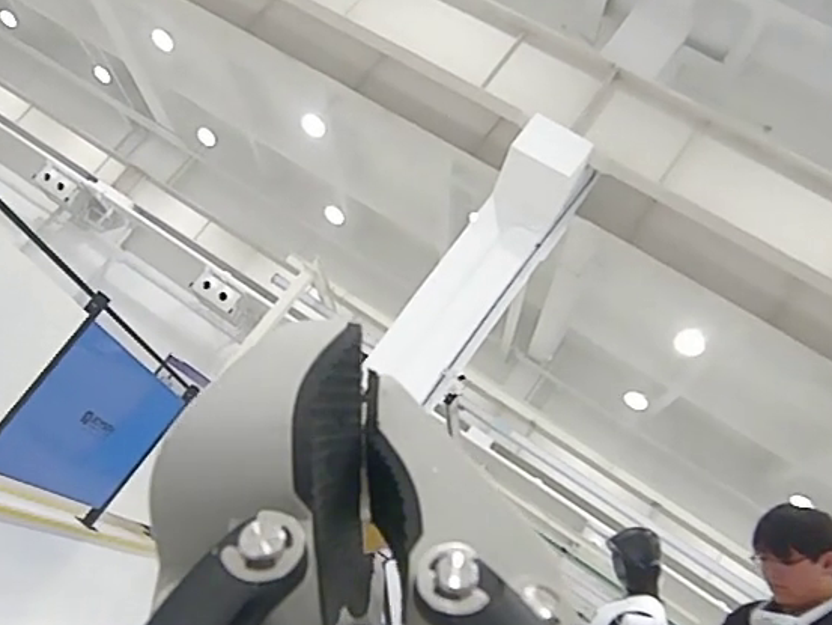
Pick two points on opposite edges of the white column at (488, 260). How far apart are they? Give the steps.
Real size ≈ 75.1 cm
Opposite edges: (457, 239), (522, 283)
Size in pixels = sqrt((522 - 457)^2 + (283 - 239)^2) = 78 px
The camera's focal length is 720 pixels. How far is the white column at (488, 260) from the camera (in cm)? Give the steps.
Distance from the camera = focal length * real size / size in pixels = 720 * 75.1 / 78 = 693.2 cm
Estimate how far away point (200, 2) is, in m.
7.797
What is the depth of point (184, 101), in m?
8.551
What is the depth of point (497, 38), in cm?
734.0
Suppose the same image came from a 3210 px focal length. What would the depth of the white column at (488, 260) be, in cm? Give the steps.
Distance from the camera = focal length * real size / size in pixels = 3210 * 75.1 / 78 = 3090.7 cm
